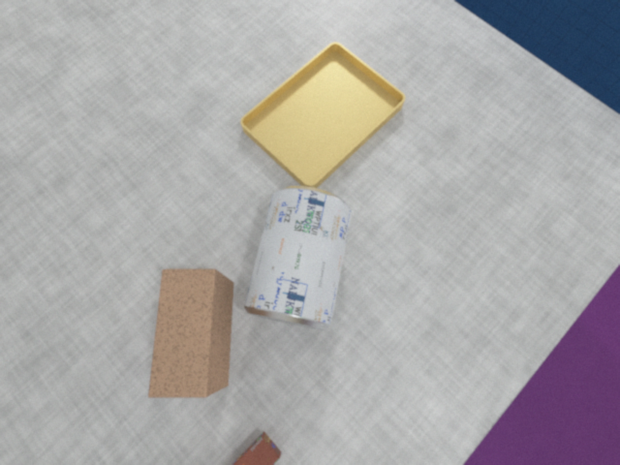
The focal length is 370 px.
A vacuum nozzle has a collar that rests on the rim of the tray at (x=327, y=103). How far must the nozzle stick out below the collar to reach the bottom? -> 0.5 inches.
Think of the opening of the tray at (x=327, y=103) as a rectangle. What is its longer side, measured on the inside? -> 5.7 inches.
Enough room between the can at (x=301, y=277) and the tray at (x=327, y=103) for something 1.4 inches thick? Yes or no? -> No.
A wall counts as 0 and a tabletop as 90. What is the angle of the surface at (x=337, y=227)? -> 42°.
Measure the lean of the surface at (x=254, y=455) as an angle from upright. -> 90°.
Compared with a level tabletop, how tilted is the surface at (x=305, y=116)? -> 0°.
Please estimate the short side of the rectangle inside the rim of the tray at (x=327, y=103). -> 4.2 inches.
